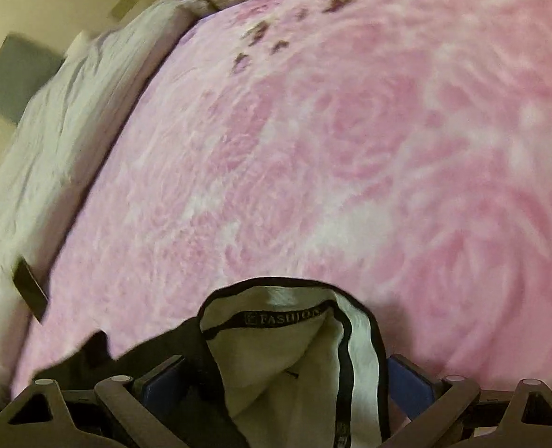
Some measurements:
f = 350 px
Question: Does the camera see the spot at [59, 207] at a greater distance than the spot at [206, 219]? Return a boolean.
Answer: true

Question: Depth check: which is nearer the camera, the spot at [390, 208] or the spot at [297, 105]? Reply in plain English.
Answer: The spot at [390, 208] is closer.

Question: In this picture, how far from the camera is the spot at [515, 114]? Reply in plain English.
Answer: Its depth is about 17.4cm.

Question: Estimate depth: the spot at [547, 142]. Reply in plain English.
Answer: It's roughly 15.4cm from the lens.

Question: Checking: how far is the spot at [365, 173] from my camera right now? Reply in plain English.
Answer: It's roughly 23.2cm from the lens.

